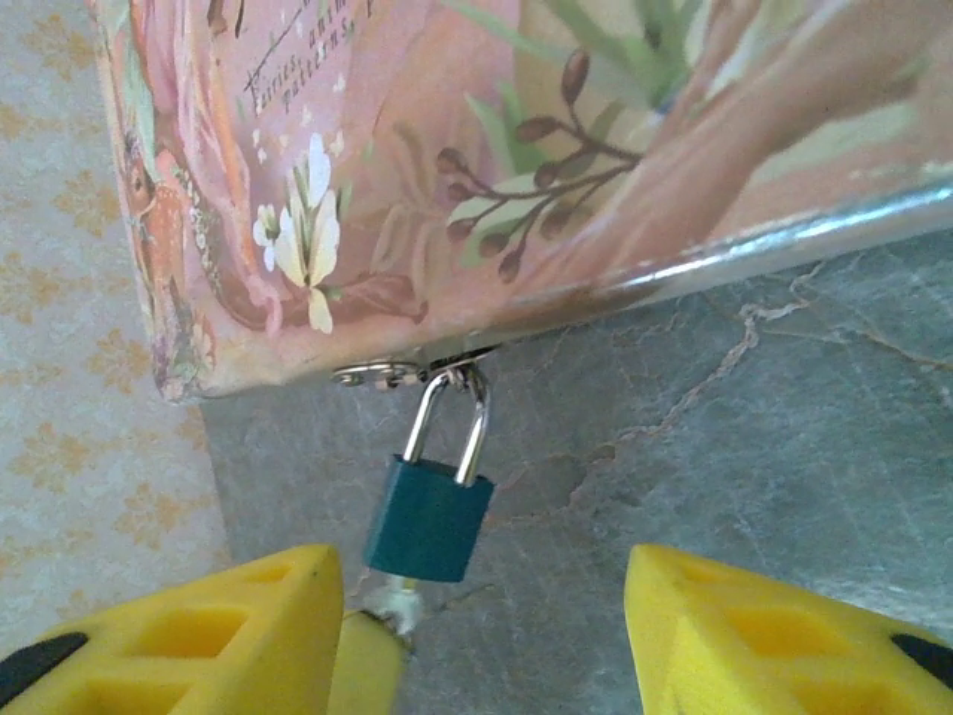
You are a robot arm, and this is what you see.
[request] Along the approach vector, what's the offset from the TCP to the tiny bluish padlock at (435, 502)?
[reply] 3.2 cm.
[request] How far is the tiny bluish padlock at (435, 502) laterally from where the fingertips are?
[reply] 1.1 cm to the left.
